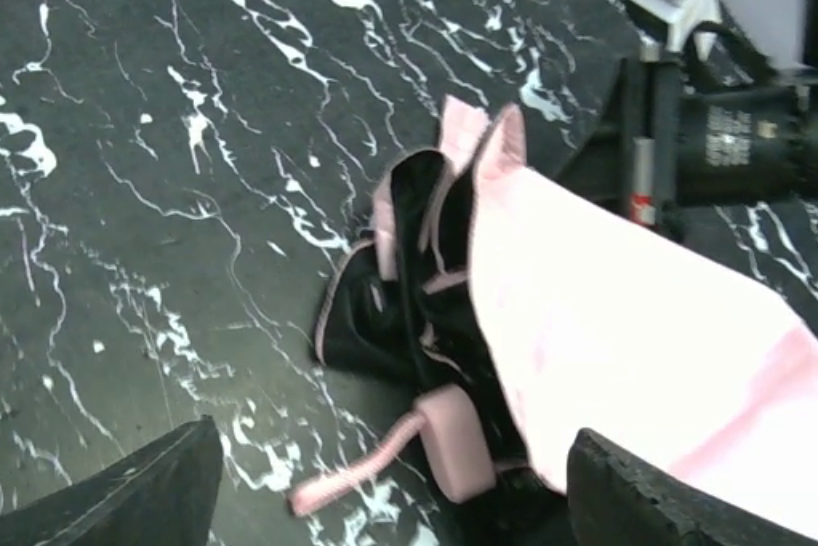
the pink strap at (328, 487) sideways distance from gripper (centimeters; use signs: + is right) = -3
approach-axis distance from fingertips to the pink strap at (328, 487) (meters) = 0.09
